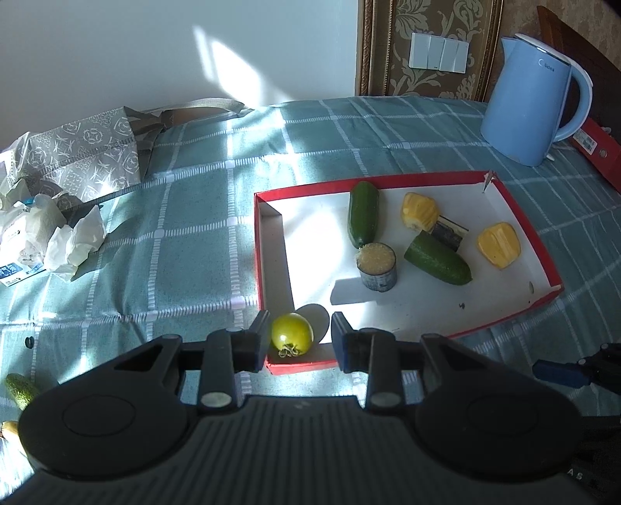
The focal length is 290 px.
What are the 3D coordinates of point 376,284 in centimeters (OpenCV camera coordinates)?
(6.7, 3.4, 24.9)

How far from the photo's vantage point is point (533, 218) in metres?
0.319

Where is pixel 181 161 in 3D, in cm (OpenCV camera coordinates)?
(-18.2, -13.1, 40.3)

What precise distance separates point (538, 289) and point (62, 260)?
1.770ft

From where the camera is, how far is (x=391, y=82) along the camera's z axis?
1.861ft

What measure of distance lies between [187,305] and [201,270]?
41mm

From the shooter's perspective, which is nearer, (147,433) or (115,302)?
(147,433)

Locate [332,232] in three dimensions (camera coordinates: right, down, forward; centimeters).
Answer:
(3.4, -1.5, 30.6)

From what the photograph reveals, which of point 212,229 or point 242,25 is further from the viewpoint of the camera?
point 242,25

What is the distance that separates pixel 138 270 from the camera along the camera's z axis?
0.285 meters

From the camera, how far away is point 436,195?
1.085ft

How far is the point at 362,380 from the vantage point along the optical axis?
0.217 m

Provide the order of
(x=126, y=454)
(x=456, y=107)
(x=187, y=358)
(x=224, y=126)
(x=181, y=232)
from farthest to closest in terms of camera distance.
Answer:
1. (x=456, y=107)
2. (x=224, y=126)
3. (x=181, y=232)
4. (x=187, y=358)
5. (x=126, y=454)

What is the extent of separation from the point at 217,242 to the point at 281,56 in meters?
0.490

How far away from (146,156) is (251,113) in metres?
0.204

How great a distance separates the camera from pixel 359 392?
0.208 meters

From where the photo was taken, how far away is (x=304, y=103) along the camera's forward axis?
0.520 meters

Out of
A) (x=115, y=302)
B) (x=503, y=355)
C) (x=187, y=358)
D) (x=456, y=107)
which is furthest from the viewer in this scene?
(x=456, y=107)

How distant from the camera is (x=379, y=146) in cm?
41.6

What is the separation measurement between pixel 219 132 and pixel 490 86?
2.348 feet

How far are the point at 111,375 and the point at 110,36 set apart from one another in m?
0.695

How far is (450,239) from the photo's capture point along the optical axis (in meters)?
0.263

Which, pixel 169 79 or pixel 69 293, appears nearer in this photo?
pixel 69 293
